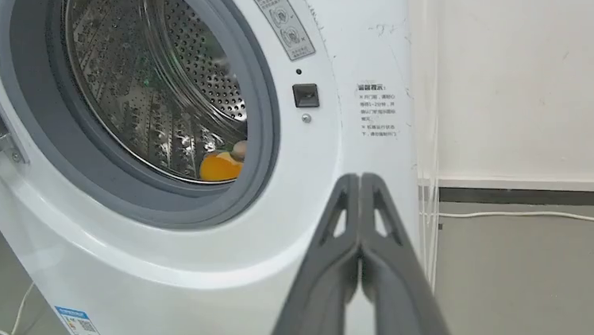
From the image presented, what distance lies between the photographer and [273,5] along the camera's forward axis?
322mm

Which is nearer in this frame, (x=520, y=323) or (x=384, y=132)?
(x=384, y=132)

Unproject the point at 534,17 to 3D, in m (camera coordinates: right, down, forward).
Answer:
(0.444, -0.284, 0.668)

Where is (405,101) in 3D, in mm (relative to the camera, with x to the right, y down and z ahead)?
(86, -53, 301)

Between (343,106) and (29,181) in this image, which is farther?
(29,181)

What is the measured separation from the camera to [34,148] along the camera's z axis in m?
0.530

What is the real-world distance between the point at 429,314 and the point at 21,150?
1.969 feet

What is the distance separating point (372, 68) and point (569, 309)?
616 mm

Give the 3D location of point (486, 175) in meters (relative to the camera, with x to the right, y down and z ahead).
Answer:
(0.440, 0.018, 0.857)

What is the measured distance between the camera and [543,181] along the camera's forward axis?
0.808 meters

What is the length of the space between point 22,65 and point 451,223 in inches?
31.90

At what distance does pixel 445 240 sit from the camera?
0.822 m

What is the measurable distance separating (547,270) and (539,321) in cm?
12.4

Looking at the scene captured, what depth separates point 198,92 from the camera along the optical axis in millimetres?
721

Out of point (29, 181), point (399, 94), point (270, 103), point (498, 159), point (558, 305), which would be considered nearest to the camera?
point (399, 94)

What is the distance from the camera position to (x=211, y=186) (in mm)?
548

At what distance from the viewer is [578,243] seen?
0.726 m

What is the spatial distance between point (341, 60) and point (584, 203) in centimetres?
79.9

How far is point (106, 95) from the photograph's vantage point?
0.590 meters

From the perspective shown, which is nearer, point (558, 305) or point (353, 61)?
point (353, 61)

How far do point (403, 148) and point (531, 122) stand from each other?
604 millimetres

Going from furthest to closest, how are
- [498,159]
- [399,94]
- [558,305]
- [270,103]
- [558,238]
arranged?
[498,159] > [558,238] > [558,305] > [270,103] > [399,94]

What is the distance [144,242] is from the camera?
547mm
